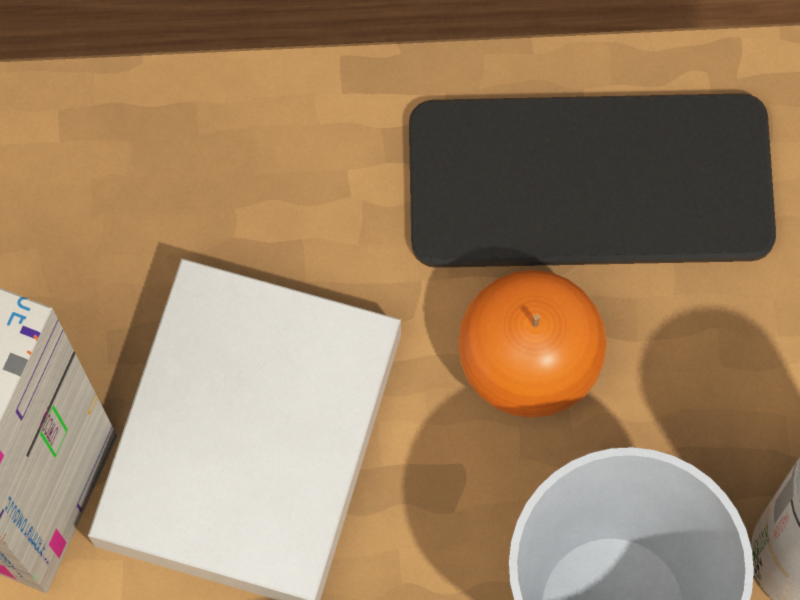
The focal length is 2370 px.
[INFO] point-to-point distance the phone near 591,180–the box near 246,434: 7.3 in
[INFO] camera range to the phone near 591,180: 40.0 in
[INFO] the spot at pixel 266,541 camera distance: 37.6 in
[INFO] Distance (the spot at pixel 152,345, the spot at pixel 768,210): 10.5 in
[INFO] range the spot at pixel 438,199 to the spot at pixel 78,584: 8.7 in
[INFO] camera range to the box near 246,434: 38.1 in
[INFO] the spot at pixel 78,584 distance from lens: 38.4 in
